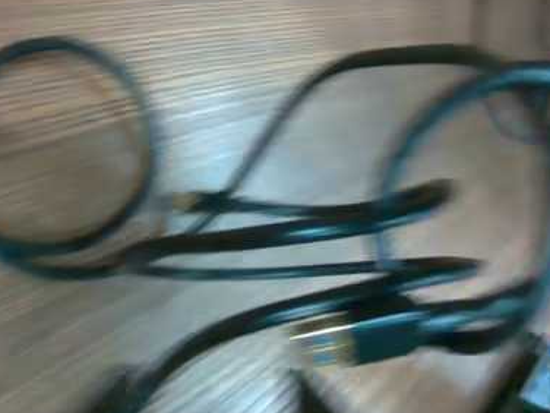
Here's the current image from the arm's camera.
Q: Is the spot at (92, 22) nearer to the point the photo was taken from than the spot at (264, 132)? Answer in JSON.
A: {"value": true}
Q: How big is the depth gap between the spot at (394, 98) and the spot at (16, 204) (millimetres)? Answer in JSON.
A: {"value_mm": 216}
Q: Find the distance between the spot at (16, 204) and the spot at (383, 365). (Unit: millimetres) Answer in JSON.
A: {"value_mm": 291}
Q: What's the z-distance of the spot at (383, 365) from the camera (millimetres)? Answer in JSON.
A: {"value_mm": 369}
